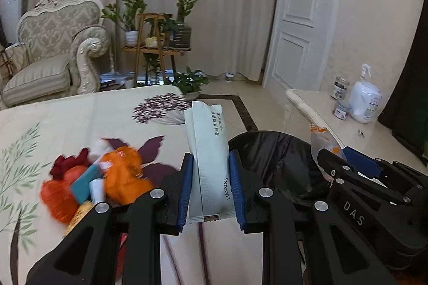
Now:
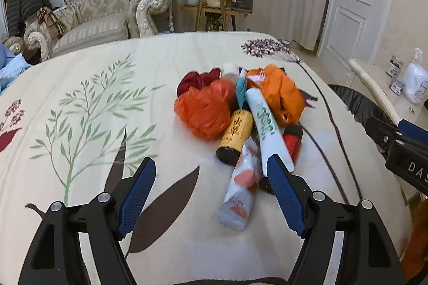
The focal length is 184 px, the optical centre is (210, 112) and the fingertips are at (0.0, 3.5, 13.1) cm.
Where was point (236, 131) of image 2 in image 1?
[74, 222]
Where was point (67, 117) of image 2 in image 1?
out of view
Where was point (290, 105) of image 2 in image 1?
[127, 198]
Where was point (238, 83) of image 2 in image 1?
[85, 172]
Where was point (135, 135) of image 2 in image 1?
[26, 211]
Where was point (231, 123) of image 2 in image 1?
[75, 214]
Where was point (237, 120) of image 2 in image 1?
[79, 212]
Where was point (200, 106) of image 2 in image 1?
[48, 198]
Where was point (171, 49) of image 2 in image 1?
[72, 116]
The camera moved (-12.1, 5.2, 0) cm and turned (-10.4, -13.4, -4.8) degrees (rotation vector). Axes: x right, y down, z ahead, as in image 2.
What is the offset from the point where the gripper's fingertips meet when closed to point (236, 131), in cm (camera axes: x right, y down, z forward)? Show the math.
Match in image 1: (74, 222)
Lens distortion: too large to triangulate
Depth ≈ 15.1 cm
Right of the camera = (x - centre x) * depth / focal length = (236 - 210) * 15.1 / 184 = 2.1 cm
Down from the camera = (y - centre y) * depth / focal length = (131 - 112) * 15.1 / 184 = 1.6 cm
Offset = (right, down, depth) - fingertips = (2.1, 1.6, 15.1) - (0.0, 3.5, 13.1) = (2.1, -1.9, 2.0) cm
Between the fingers? no
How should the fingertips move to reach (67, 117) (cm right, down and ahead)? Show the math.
Match in image 1: out of view, so can't triangulate
Depth ≈ 18.6 cm
Right of the camera ≈ -18.6 cm
Down from the camera ≈ 0.6 cm
Offset = (right, down, depth) - fingertips = (-18.6, 0.6, 18.6) - (0.0, 3.5, 13.1) = (-18.6, -2.9, 5.5) cm
Between the fingers? no
